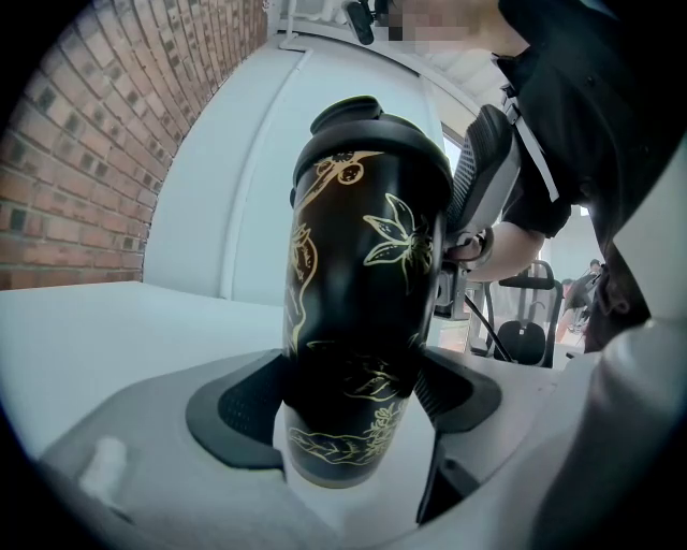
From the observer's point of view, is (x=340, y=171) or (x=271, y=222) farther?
(x=271, y=222)

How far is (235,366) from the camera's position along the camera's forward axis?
70mm

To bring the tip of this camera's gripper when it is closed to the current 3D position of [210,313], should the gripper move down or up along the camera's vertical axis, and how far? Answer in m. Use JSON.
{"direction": "down", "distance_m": 0.077}

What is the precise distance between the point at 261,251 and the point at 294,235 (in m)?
0.52

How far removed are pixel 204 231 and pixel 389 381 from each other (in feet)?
2.27

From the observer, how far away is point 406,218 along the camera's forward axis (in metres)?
0.07

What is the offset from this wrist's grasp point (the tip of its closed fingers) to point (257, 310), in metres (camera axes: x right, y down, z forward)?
(-0.289, 0.070, 0.355)

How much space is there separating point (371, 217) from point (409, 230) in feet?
0.06

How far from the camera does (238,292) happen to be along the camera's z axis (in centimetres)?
50.8

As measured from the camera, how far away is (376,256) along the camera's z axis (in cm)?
7.2

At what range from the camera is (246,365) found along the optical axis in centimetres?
7.3

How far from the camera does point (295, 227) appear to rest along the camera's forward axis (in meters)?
0.09

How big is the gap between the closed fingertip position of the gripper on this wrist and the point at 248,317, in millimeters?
477

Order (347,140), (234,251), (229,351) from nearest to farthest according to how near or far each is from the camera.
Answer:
(347,140) < (229,351) < (234,251)

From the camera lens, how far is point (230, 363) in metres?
0.07

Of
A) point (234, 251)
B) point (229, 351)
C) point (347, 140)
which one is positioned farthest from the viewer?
point (234, 251)

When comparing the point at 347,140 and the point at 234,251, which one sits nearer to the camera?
the point at 347,140

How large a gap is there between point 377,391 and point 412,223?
3.55 inches

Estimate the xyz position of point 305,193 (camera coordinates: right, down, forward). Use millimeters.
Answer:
(-23, -43, 84)

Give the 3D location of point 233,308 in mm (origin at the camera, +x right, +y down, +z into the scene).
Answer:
(-354, 117, 443)

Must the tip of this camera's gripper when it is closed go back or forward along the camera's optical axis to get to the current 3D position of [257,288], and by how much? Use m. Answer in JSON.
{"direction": "forward", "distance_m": 0.418}

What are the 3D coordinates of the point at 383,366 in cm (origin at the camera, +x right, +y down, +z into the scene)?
(1.9, 4.9, 7.6)

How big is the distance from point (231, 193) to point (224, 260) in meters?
0.25

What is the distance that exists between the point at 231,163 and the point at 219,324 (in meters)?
0.59

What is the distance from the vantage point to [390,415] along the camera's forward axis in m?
0.08

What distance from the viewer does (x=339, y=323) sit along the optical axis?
0.07 m
